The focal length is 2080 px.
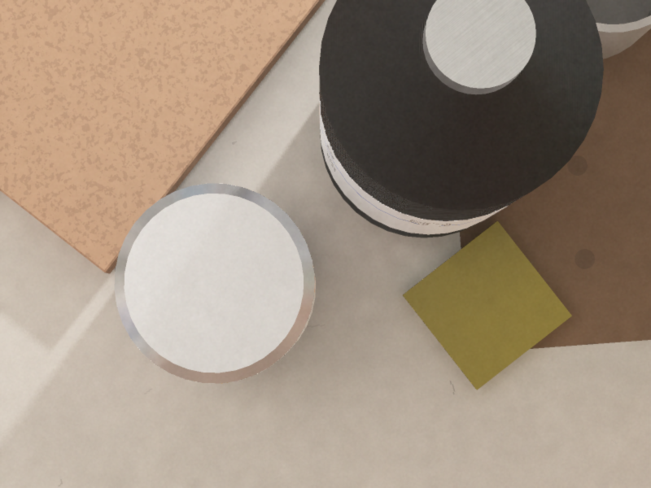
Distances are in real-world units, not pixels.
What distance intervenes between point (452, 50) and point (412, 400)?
0.330 meters

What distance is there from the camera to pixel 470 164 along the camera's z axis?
619mm

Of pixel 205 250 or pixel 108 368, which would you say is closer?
pixel 205 250

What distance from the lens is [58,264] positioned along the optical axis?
34.38 inches

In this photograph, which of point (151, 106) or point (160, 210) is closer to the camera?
point (160, 210)

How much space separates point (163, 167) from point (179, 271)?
0.099m

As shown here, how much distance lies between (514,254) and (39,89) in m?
0.208

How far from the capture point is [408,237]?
0.874 meters

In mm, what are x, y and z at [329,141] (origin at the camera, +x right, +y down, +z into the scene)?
(2, -35, 712)

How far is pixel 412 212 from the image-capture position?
27.55 inches

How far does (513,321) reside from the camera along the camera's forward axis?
86.6 cm

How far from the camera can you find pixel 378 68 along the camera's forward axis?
610 millimetres

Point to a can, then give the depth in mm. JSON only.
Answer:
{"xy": [215, 283], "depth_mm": 763}

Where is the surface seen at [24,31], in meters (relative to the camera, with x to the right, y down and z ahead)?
(-0.124, -0.087, 0.854)

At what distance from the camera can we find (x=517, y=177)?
631 millimetres

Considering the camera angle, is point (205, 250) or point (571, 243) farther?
point (571, 243)

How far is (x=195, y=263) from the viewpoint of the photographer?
30.05 inches

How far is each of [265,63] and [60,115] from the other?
8.7 cm
